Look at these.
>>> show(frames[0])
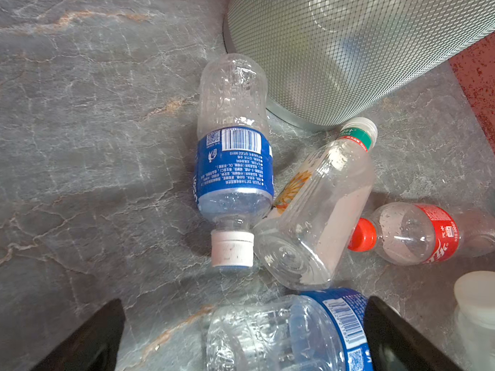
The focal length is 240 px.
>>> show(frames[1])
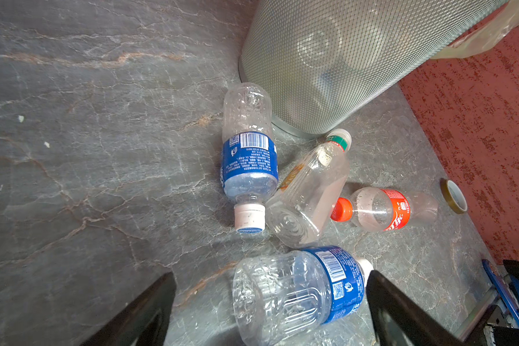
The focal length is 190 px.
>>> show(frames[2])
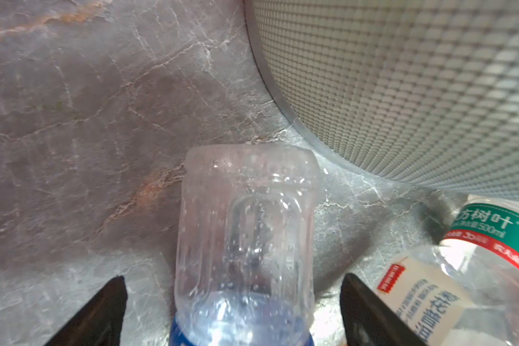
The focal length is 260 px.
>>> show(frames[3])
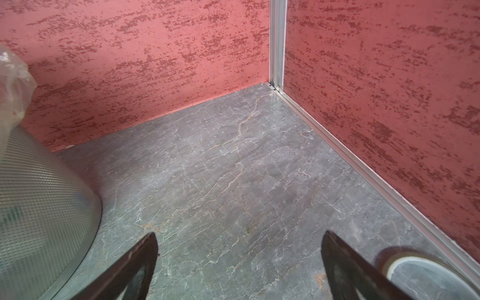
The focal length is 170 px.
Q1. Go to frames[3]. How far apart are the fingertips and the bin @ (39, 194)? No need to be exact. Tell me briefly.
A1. It measures 26 cm.

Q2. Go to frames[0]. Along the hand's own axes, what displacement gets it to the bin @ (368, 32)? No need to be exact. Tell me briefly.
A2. You'd move 10 cm right, 9 cm up and 16 cm forward.

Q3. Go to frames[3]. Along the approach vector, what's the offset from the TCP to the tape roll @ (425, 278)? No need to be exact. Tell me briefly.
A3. Roughly 4 cm ahead of the tips.

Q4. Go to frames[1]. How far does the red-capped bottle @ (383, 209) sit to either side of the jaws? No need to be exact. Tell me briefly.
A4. 16 cm right, approximately.

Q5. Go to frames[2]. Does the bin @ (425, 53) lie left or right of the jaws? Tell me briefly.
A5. Going by the photo, right.

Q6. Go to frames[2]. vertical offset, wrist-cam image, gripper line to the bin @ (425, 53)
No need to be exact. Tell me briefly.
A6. Estimate: 8 cm up.

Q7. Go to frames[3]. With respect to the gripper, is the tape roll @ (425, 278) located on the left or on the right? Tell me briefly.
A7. My answer: right.

